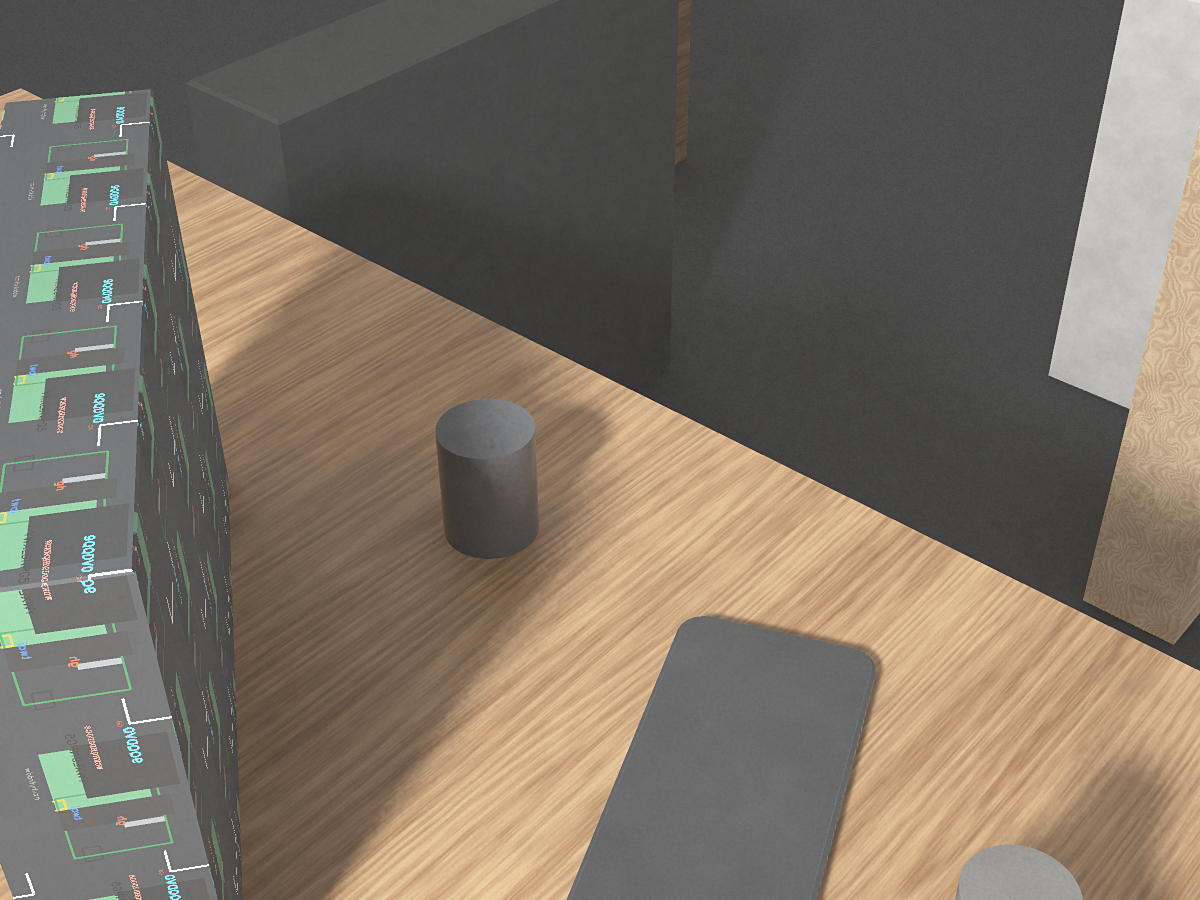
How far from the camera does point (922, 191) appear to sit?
2.813m

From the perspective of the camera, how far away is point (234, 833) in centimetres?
52.4

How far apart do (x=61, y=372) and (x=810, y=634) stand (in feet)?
1.009

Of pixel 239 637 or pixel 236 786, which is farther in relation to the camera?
pixel 239 637

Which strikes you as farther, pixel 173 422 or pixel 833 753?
pixel 833 753

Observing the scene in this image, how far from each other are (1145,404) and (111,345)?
152.3 cm

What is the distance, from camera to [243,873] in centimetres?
53.2

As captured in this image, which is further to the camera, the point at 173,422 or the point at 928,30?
the point at 928,30

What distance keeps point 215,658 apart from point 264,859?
0.070 m

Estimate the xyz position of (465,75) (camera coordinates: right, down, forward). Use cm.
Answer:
(-15.2, -42.2, 178.8)

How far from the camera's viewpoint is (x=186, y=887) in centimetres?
44.8

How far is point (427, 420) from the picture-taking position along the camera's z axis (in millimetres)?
732

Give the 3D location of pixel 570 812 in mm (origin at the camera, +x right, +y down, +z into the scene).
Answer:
(-10, 126, 551)

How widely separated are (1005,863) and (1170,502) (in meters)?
1.524

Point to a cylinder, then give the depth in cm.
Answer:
[488, 478], 63.0 cm

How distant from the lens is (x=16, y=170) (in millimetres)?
535

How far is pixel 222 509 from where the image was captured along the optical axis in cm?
64.6

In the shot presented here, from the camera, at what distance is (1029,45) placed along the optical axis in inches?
130.08
